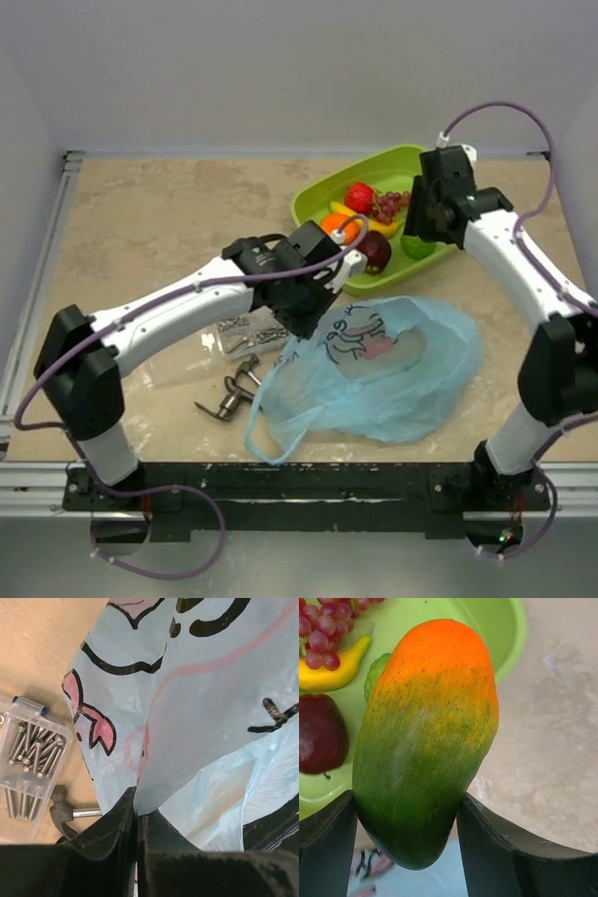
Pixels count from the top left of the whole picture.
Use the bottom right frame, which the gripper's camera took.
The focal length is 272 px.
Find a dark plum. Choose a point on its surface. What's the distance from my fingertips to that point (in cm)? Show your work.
Where the fingertips would meet: pixel (408, 799), depth ~ 14.8 cm
Dark plum: pixel (313, 732), depth ~ 25.7 cm
Forward = object depth - fingertip depth = 25.7 - 14.8 = 10.9 cm
Right of the fingertips ~ -9.2 cm
Down from the fingertips ~ -4.4 cm
Distance = sqrt(forward**2 + right**2 + down**2) = sqrt(10.9**2 + (-9.2)**2 + (-4.4)**2) = 14.9 cm
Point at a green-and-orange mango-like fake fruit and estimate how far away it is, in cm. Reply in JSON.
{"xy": [426, 734], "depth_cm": 10.2}
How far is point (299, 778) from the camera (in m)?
0.33
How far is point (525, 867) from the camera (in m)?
0.06
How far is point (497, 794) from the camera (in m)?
0.34
